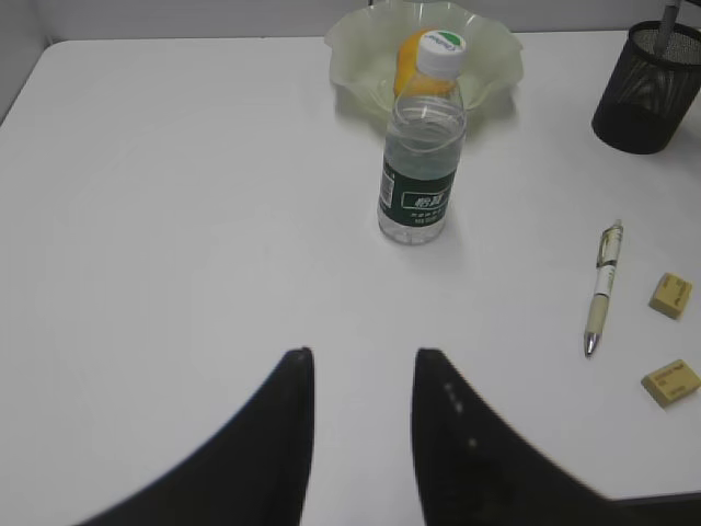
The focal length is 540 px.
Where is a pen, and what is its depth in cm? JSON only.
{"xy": [609, 247], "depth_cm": 44.2}
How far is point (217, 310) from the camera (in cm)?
40.4
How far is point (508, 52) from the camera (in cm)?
57.8
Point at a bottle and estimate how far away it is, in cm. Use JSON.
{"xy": [427, 125], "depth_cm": 36.6}
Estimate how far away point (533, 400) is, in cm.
36.2
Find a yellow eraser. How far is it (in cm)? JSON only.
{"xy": [675, 380], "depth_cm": 36.3}
